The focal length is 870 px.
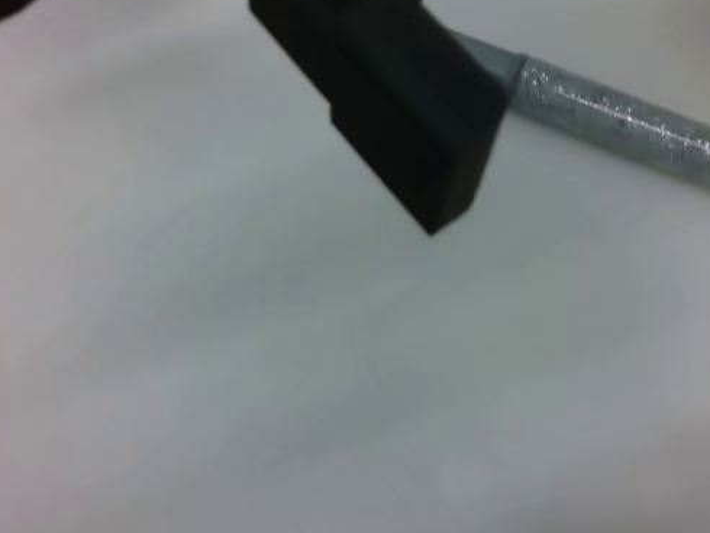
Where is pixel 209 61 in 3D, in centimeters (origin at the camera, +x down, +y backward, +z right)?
(-6.2, -26.7, -4.4)

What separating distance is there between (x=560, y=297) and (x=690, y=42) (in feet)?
0.27

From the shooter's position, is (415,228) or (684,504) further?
(415,228)

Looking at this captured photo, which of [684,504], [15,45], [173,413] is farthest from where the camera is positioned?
[15,45]

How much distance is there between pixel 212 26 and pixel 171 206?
0.06 meters

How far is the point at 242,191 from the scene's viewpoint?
0.823 feet

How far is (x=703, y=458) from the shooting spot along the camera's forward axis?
20.9cm

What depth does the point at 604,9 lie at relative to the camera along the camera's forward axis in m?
0.25

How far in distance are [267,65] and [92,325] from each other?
0.297 feet

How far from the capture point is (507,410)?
220 millimetres

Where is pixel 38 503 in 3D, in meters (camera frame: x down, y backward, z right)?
(0.061, -0.231, -0.081)

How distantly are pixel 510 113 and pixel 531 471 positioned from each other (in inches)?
3.88

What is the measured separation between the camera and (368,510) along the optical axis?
217mm

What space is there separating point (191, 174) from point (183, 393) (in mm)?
64

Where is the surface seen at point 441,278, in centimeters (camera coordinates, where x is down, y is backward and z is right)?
(0.3, -23.3, 2.3)

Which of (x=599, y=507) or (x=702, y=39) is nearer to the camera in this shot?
(x=599, y=507)

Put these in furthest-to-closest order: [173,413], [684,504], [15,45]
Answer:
[15,45]
[173,413]
[684,504]

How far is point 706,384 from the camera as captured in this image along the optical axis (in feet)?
0.70

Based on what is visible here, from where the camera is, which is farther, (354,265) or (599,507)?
(354,265)

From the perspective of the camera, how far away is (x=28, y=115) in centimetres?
27.0

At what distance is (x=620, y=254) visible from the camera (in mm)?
228

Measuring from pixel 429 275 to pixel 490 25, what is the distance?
79mm

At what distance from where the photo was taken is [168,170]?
0.842ft
